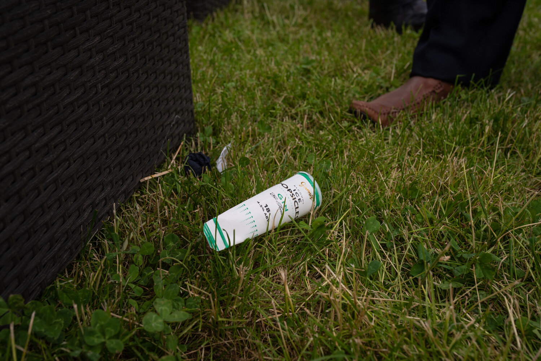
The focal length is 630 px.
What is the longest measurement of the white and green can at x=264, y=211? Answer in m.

~0.170 m

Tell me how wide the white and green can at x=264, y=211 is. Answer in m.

~0.051 m

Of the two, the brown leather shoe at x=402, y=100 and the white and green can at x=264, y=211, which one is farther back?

the brown leather shoe

